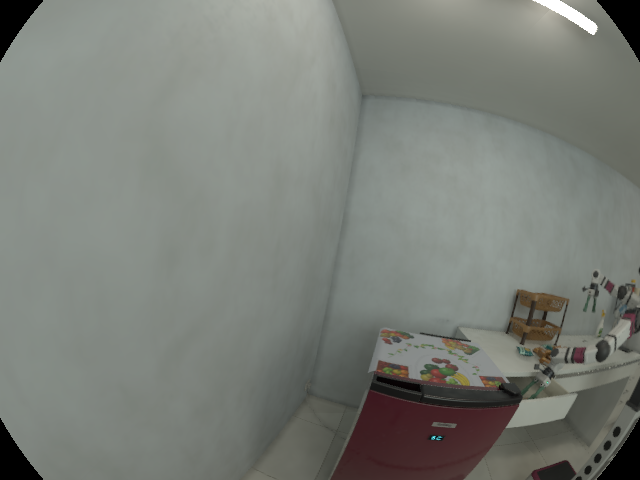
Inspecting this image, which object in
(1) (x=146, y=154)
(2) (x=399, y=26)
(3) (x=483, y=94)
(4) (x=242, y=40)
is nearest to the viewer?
(1) (x=146, y=154)

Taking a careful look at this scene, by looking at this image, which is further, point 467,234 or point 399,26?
point 467,234

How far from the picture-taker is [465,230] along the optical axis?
1324mm

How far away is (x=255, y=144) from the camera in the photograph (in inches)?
21.41

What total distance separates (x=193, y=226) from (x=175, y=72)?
315mm

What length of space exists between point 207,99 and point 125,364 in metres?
0.55

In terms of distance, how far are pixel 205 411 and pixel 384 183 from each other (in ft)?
5.36

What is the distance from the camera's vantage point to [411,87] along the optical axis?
134.7 cm

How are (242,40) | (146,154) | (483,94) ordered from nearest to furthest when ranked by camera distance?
1. (146,154)
2. (242,40)
3. (483,94)

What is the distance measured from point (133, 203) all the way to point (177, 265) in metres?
0.16

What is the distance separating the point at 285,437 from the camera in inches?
40.96

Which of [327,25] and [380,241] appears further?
[380,241]

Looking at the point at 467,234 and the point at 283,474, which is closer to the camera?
the point at 283,474

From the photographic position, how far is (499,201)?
1.24m

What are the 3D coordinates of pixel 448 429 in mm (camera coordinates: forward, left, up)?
(404, -384, -566)

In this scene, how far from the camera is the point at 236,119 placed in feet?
1.48

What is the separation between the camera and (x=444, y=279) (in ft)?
4.44

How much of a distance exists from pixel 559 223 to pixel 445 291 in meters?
1.23

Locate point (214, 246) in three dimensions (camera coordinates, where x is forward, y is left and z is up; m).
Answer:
(0.476, 0.247, -0.015)

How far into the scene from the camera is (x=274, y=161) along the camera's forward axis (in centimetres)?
65.0

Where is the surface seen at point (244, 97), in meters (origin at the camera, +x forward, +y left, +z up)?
(0.451, 0.189, 0.357)

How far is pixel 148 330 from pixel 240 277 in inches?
12.10

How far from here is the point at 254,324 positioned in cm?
69.1
